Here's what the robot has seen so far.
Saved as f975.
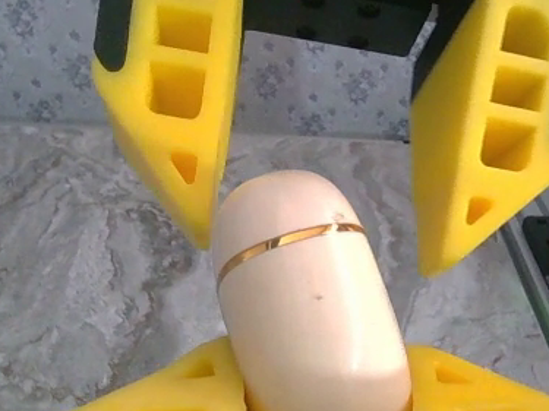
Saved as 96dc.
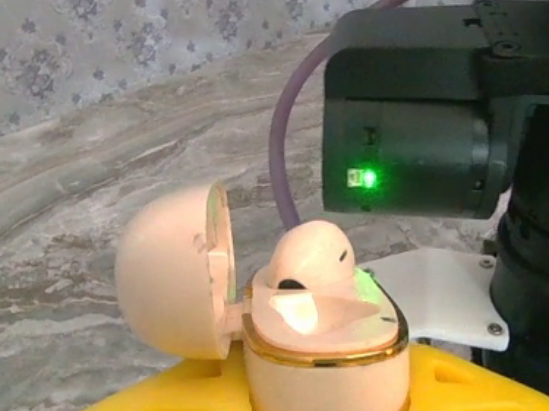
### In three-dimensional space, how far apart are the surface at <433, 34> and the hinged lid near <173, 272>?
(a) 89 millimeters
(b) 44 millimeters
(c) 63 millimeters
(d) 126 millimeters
(d)

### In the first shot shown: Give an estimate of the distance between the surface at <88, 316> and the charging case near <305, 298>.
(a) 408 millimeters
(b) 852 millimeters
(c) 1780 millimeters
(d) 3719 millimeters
(a)

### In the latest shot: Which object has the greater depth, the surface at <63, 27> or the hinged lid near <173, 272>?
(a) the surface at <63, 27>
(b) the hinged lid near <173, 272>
(a)

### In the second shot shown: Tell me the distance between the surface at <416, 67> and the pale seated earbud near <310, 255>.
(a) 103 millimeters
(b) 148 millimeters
(a)

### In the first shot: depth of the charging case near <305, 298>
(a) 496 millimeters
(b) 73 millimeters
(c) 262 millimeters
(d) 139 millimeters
(b)

